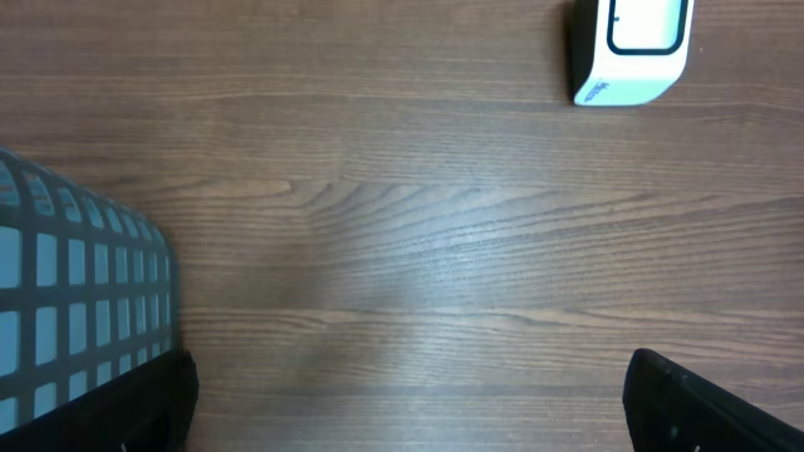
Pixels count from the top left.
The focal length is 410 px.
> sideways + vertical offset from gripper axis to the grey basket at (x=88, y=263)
left 18.1 cm; down 4.8 cm
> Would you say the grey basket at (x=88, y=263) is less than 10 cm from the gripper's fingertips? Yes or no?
no
